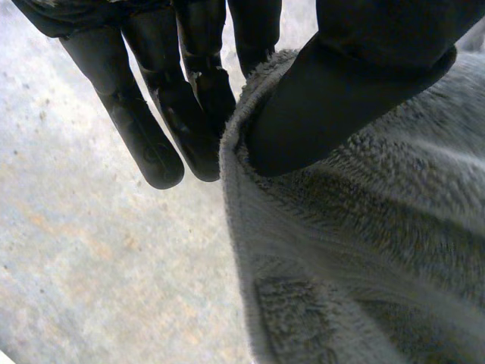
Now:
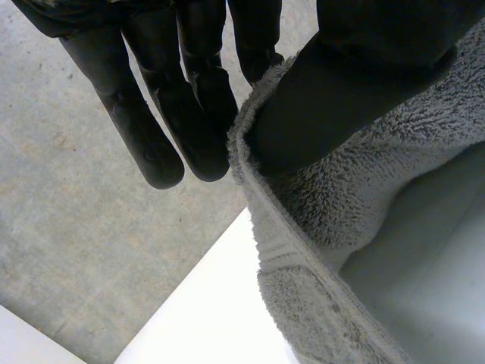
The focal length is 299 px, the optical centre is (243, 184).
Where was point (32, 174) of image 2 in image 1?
[103, 274]
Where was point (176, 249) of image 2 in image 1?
[233, 346]
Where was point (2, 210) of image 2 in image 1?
[75, 310]
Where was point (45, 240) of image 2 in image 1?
[111, 339]
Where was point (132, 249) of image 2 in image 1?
[191, 346]
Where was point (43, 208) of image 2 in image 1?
[111, 307]
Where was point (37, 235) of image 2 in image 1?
[104, 335]
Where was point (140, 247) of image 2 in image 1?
[199, 345]
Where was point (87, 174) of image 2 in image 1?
[151, 273]
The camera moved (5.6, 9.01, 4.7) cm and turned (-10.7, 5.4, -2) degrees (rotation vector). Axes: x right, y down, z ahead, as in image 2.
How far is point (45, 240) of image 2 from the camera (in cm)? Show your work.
Same point in image 1: (111, 339)
Lens distortion: small
With the camera's turn undone = (111, 339) rotated by (10.7, -5.4, 2) degrees = (83, 274)
Shift in x = 83 − 45 = 38 px
Pixels from centre = 83 − 243 = -160 px
Depth = (focal length × move right − pixels from centre × move ahead) / shift = (299 × 5.6 − (-160) × 4.7) / 38 = (1674.4 − (-752)) / 38 = 2426.4 / 38 = 63.9 cm
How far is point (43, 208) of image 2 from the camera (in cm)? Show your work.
Same point in image 1: (111, 307)
Lens distortion: small
With the camera's turn undone = (111, 307) rotated by (10.7, -5.4, 2) degrees = (81, 245)
Shift in x = 81 − 43 = 38 px
Pixels from centre = 81 − 243 = -162 px
Depth = (focal length × move right − pixels from centre × move ahead) / shift = (299 × 5.6 − (-162) × 4.7) / 38 = (1674.4 − (-761.4)) / 38 = 2435.8 / 38 = 64.1 cm
